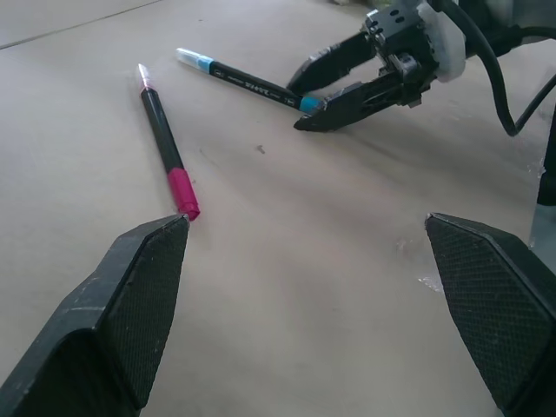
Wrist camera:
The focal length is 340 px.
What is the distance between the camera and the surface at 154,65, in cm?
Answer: Roughly 25.3 centimeters.
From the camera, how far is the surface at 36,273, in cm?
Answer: Roughly 13.6 centimeters.
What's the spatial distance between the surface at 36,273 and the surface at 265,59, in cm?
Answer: Roughly 23.1 centimeters.
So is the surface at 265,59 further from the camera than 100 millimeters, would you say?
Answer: Yes.
